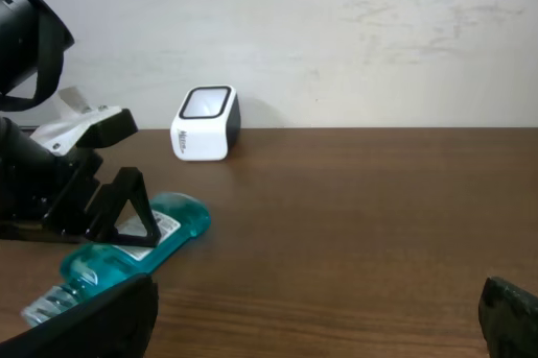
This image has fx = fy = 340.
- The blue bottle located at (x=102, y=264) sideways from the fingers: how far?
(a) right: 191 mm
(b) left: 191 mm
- (b)
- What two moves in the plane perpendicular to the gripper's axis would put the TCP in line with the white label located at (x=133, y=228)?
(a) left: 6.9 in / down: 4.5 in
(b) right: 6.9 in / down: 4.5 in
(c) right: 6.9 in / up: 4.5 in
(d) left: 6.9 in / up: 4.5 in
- (a)
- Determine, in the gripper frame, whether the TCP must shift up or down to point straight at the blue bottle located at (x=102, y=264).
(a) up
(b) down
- (b)
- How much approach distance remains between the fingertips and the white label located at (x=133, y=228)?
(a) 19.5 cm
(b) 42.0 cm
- (a)
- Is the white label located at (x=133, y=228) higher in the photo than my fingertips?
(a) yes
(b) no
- (a)
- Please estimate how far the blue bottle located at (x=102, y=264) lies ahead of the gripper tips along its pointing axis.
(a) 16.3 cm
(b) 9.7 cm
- (a)
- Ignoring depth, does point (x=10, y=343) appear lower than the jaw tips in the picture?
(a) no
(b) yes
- (b)
